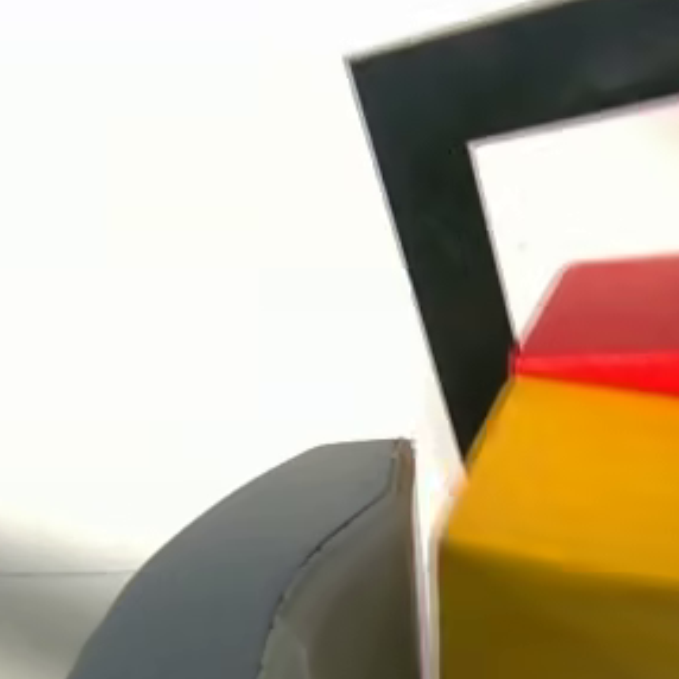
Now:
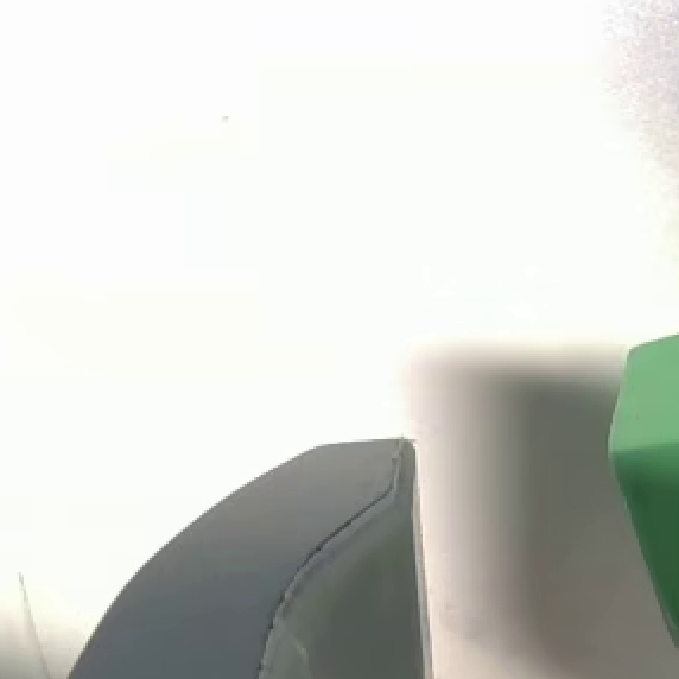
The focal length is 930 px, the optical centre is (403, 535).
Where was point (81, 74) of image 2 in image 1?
out of view
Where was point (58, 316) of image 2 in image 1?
out of view
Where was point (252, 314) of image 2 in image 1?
out of view
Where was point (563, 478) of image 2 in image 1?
out of view
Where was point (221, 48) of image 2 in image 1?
out of view
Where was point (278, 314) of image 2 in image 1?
out of view
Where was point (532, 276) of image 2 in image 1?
out of view
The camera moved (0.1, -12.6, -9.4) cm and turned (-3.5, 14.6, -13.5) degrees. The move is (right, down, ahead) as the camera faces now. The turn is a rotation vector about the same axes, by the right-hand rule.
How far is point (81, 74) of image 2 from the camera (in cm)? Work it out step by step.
Same point in image 1: out of view, so can't triangulate
Depth by eye ≈ 16.9 cm
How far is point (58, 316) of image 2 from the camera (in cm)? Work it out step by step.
Same point in image 1: out of view, so can't triangulate
Depth by eye ≈ 20.1 cm
